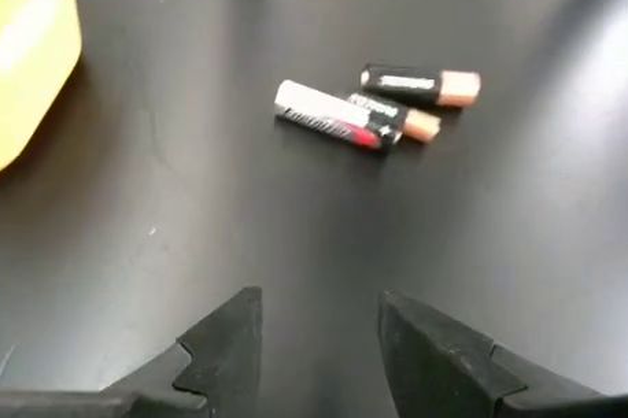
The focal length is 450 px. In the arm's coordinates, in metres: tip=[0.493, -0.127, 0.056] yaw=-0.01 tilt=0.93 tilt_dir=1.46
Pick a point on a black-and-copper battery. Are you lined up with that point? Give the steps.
Black-and-copper battery: at (421, 88)
Spot straight below the gripper: (290, 366)
Gap right in the picture ≈ 0.055 m
Gap up in the picture ≈ 0.114 m
Picture right, in the arm's axes = (cos(yaw), sin(yaw)) = (cos(-0.01), sin(-0.01)) = (1.000, -0.010)
Picture up, in the arm's axes = (-sin(yaw), cos(yaw)) = (0.010, 1.000)
Move = gap right × picture right + gap up × picture up = 0.055 × (1.000, -0.010) + 0.114 × (0.010, 1.000) = (0.056, 0.113) m
Goal = tip + move = (0.493, -0.127) + (0.056, 0.113) = (0.549, -0.014) m
Distance to move = √(0.056² + 0.113²) = 0.126 m
Lined up (within 0.02 m)? 0.126 ≥ 0.02, so no
